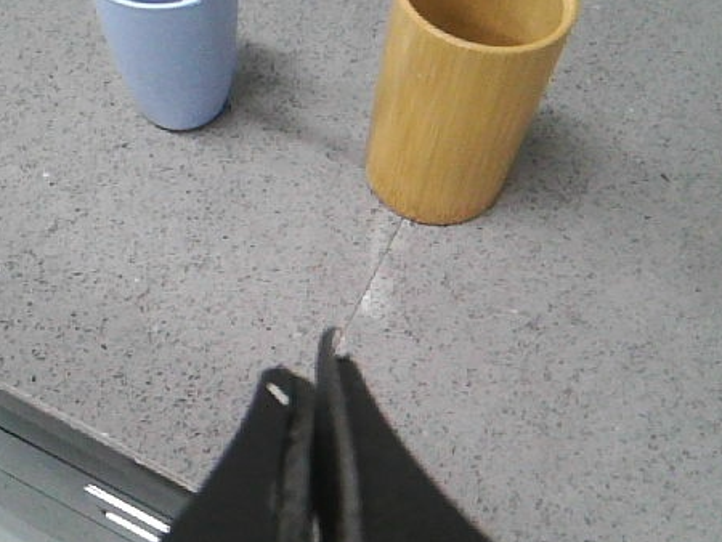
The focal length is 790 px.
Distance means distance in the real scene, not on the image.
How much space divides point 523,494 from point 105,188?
266 millimetres

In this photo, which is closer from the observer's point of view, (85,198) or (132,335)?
(132,335)

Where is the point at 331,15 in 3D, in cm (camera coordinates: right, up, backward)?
(-2.0, 17.2, -52.1)

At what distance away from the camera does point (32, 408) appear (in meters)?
0.368

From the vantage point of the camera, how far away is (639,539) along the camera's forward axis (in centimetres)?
36.5

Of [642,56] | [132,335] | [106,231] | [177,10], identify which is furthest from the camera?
[642,56]

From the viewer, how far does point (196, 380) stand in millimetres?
380

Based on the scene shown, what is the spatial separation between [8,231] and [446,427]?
0.248m

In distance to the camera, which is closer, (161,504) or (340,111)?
(161,504)

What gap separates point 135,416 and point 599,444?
215 millimetres

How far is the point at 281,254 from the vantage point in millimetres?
421

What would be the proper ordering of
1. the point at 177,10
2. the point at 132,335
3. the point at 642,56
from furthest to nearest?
the point at 642,56
the point at 132,335
the point at 177,10

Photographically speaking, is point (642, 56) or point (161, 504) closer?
point (161, 504)

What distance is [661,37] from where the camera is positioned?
1.758 feet

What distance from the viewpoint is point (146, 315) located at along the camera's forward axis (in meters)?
0.395

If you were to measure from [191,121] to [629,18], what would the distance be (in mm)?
308

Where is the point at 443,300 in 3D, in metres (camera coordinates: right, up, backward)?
(0.042, -0.015, -0.416)

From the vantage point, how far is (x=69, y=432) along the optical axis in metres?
0.376

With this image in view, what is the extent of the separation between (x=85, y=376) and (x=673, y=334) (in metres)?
0.292

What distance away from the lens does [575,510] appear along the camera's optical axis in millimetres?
368

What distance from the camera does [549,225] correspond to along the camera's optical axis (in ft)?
1.467

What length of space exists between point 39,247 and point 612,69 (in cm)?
36.7

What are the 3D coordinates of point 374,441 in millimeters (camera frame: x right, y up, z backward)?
(1, -19, -92)
